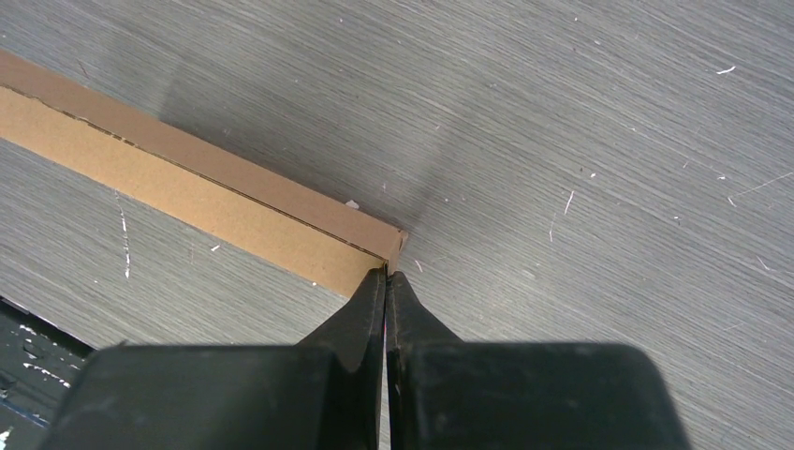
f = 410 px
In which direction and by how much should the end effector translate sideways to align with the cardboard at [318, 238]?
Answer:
2.4 centimetres to the left.
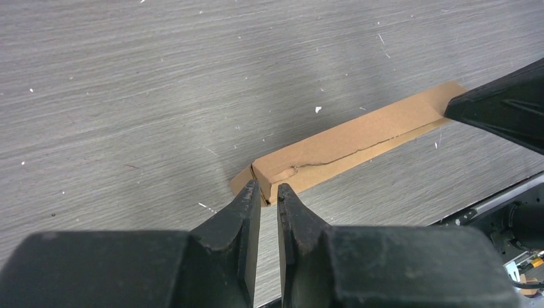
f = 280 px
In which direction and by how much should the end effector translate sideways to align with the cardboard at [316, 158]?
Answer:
3.2 centimetres to the right.
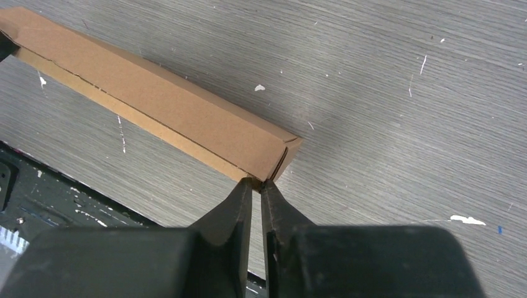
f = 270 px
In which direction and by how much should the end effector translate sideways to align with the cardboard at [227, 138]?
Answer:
1.4 centimetres to the left.
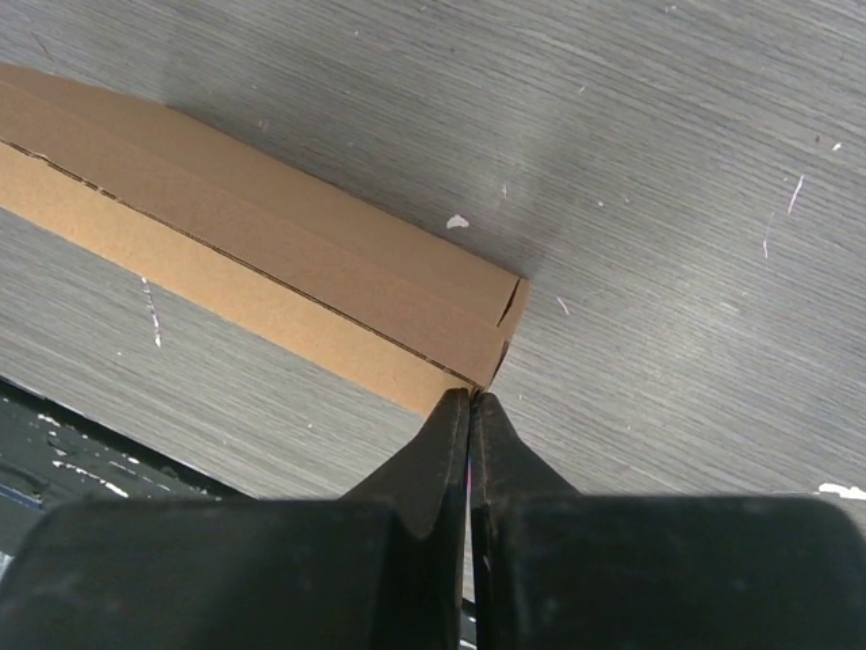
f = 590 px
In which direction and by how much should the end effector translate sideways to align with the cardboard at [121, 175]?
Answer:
9.7 centimetres to the left.
